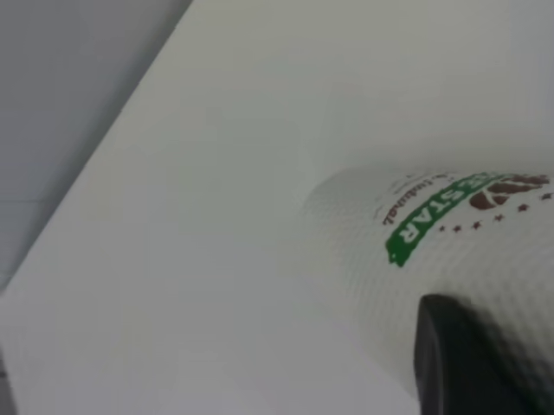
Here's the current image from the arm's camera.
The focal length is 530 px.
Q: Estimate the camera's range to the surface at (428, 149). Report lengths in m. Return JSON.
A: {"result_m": 0.219}
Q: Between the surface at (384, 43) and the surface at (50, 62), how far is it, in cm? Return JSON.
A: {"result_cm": 22.4}
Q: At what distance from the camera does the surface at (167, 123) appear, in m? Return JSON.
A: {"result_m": 0.334}
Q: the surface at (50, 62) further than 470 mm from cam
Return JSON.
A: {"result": false}
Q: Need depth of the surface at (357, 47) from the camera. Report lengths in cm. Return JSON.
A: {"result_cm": 24.2}
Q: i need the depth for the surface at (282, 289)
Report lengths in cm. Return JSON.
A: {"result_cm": 27.1}
